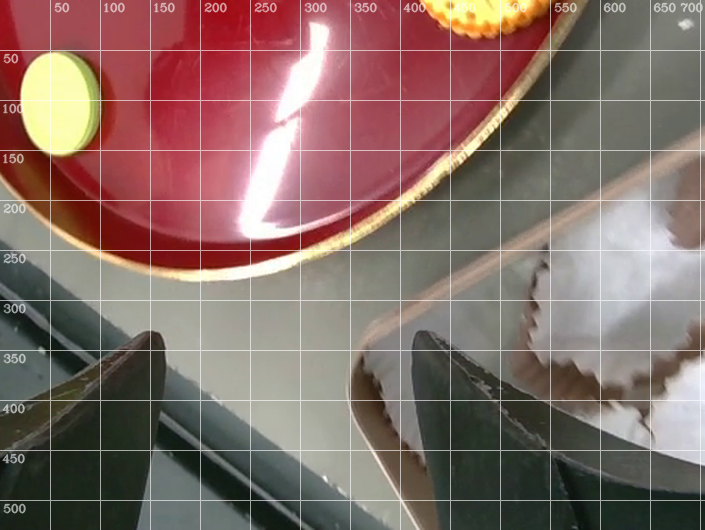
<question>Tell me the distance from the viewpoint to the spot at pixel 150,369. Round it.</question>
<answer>5 inches</answer>
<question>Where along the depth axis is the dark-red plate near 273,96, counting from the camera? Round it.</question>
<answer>8 inches</answer>
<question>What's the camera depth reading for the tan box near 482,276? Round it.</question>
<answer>7 inches</answer>
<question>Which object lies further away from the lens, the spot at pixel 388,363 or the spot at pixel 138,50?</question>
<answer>the spot at pixel 138,50</answer>
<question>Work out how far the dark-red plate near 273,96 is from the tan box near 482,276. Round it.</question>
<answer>4 inches</answer>
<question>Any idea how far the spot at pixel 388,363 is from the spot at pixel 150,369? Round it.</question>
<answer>3 inches</answer>
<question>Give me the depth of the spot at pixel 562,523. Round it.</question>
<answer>3 inches</answer>
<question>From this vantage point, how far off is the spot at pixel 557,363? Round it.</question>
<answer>7 inches</answer>
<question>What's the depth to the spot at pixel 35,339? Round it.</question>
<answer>12 inches</answer>
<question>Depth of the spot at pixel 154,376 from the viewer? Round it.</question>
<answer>5 inches</answer>
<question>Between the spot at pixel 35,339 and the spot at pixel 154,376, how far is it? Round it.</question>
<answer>8 inches</answer>
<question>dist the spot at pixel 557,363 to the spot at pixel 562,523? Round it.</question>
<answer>4 inches</answer>
